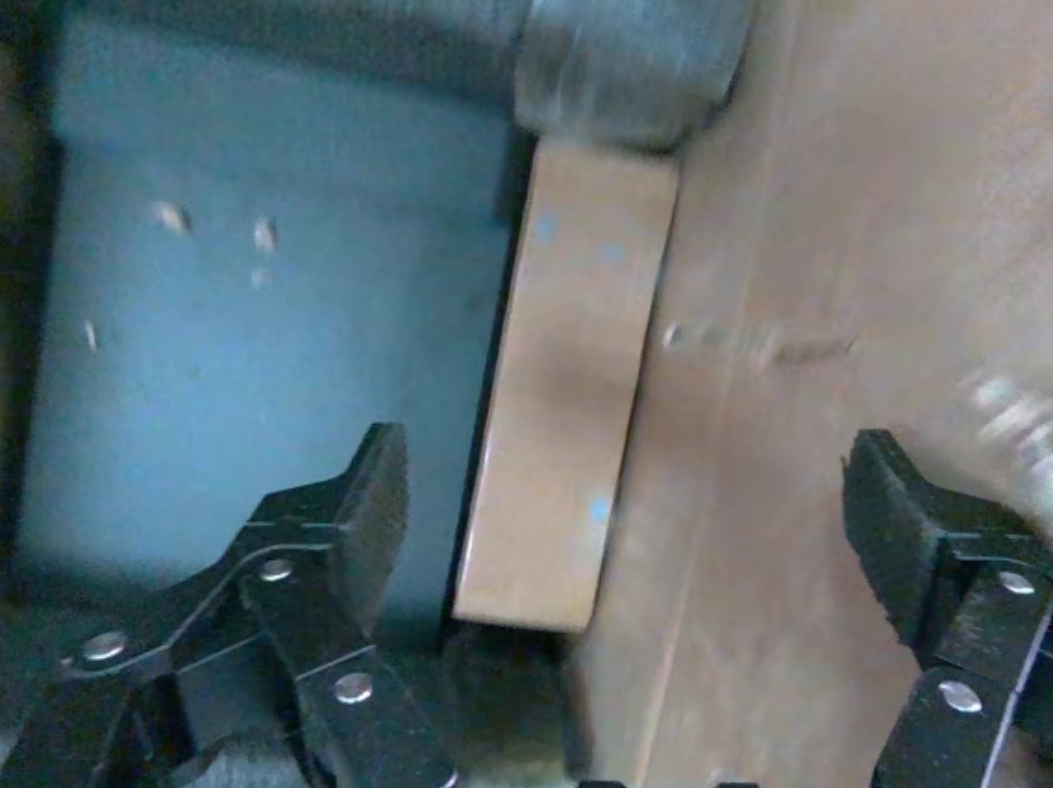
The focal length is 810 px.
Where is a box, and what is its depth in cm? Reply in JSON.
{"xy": [563, 409], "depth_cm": 29.2}
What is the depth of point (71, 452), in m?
0.330
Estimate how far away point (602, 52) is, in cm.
23.7
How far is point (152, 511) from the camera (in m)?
0.337
